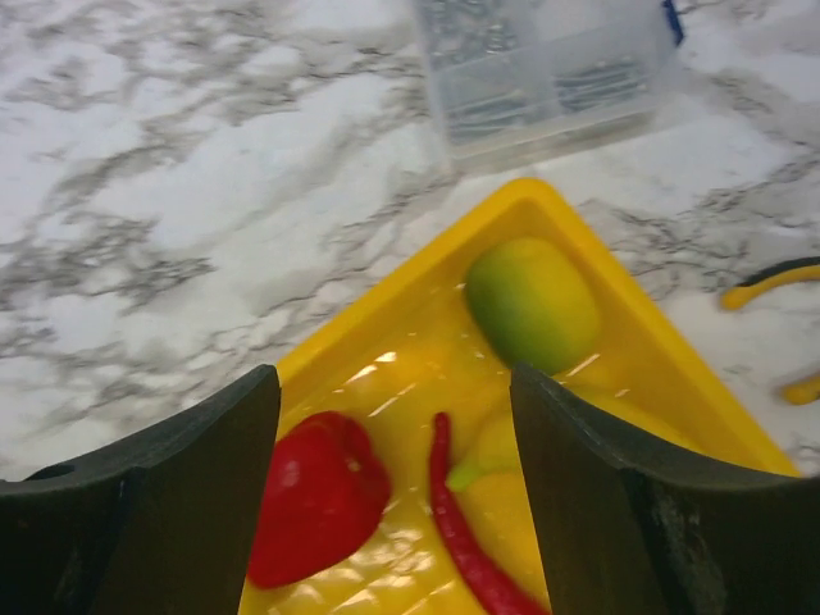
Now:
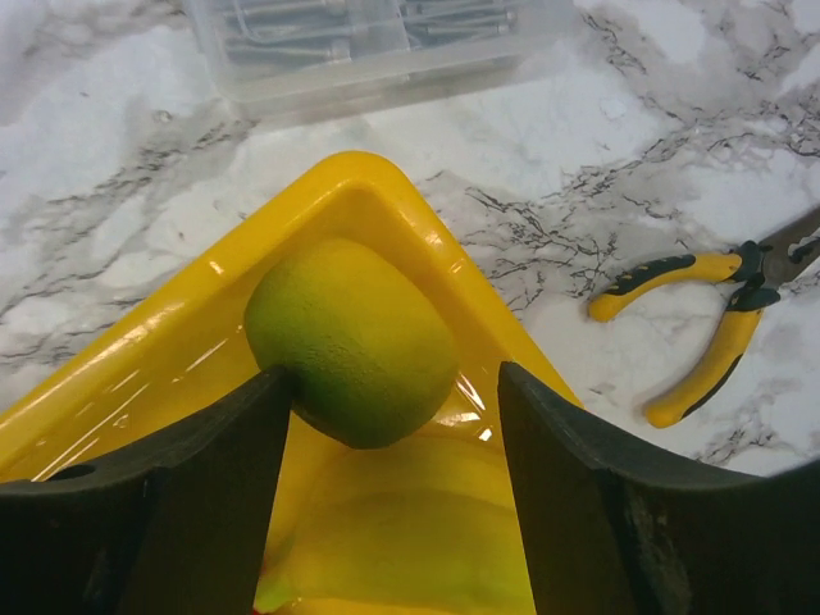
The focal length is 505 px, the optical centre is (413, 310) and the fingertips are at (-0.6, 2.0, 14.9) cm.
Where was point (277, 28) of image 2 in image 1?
[481, 115]
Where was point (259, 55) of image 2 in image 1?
[468, 132]
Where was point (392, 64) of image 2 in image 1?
[553, 127]
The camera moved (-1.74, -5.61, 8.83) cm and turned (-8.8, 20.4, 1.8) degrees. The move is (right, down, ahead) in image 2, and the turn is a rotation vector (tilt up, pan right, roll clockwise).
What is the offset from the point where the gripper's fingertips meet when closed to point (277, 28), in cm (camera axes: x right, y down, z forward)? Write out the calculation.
In image 1: (481, 115)
Lens distortion: small, but there's too little parallax to triangulate reliably
Depth by eye ≈ 19.7 cm
Right of the camera = (x − centre x) × depth / focal length = (277 − 413) × 19.7 / 505 = -5.3 cm
Down from the camera = (y − centre y) × depth / focal length = (28 − 310) × 19.7 / 505 = -11.0 cm
From the fingertips = (right, down, depth) − fingertips = (-5.3, -11.0, 19.7) − (-0.6, 2.0, 14.9) = (-4.7, -13.0, 4.8) cm
Between the fingers? no
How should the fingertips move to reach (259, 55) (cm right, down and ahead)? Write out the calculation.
In image 1: (468, 132)
Lens distortion: small, but there's too little parallax to triangulate reliably
Depth by eye ≈ 19.7 cm
Right of the camera ≈ -6.1 cm
Down from the camera ≈ -10.1 cm
From the fingertips = (right, down, depth) − fingertips = (-6.1, -10.1, 19.7) − (-0.6, 2.0, 14.9) = (-5.5, -12.1, 4.8) cm
Between the fingers? no
